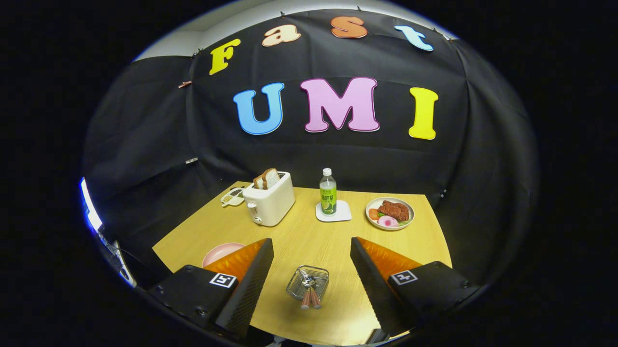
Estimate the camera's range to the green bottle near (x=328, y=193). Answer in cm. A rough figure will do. 57
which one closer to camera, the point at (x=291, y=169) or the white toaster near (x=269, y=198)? white toaster near (x=269, y=198)
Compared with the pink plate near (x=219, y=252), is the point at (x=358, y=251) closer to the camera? Yes
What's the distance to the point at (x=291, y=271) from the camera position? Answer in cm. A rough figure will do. 38
